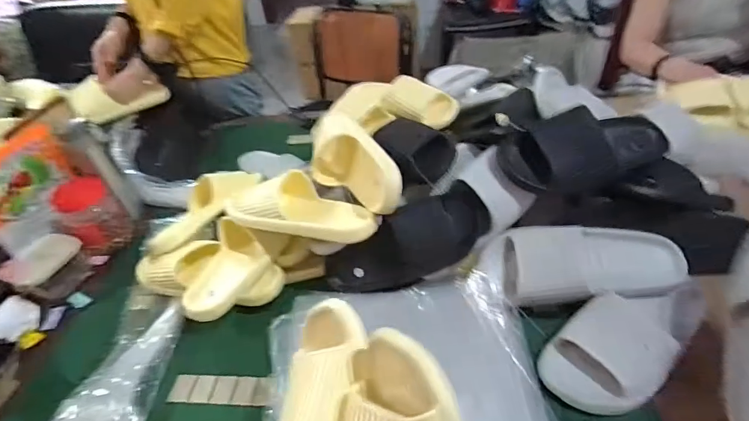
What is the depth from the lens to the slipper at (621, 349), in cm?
54.3
